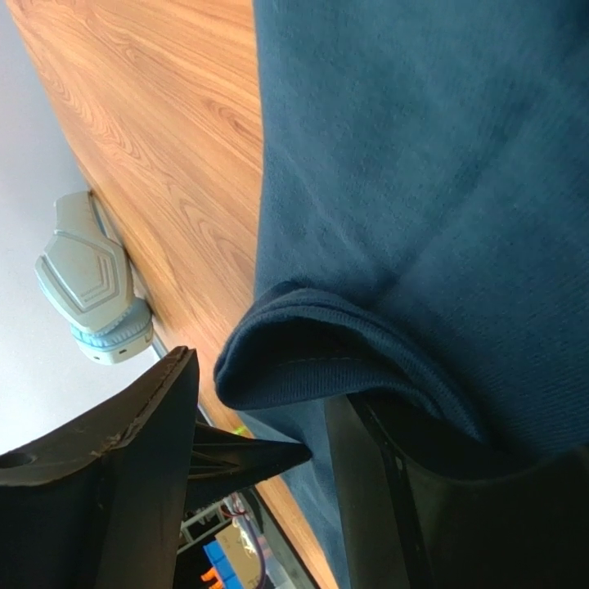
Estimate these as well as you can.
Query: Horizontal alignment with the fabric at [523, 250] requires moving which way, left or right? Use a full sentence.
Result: To bring the tool in line with the fabric, nudge it right.
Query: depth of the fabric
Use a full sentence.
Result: The camera sees the fabric at a depth of 7.4 centimeters.
